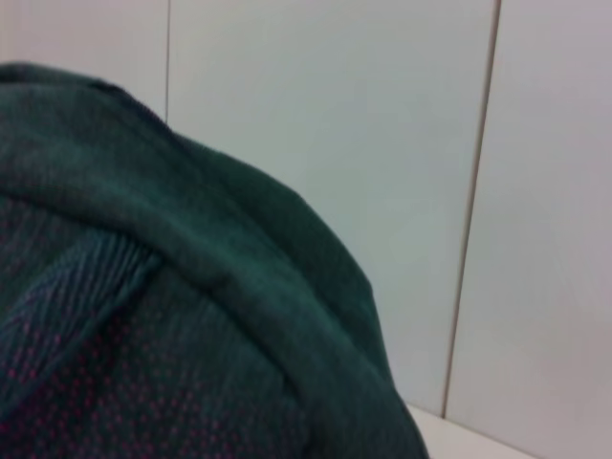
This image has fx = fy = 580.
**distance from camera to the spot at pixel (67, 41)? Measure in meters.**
0.678 meters

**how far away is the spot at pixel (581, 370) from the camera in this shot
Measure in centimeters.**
34.5 centimeters

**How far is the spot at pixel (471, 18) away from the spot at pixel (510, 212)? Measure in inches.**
5.0 inches

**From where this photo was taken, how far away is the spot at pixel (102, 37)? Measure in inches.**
24.9 inches

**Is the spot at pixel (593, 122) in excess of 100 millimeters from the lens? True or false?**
true

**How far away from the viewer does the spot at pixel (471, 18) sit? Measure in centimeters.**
37.1 centimeters

